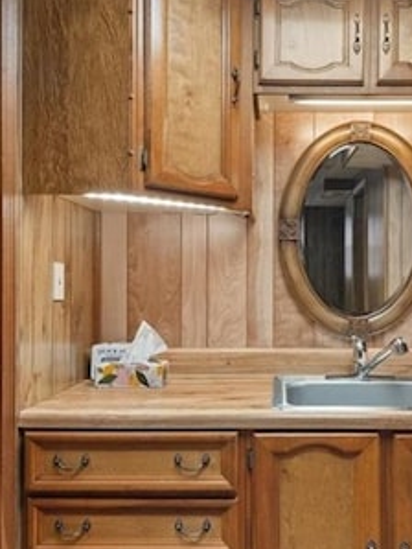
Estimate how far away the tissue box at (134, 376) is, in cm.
229.5
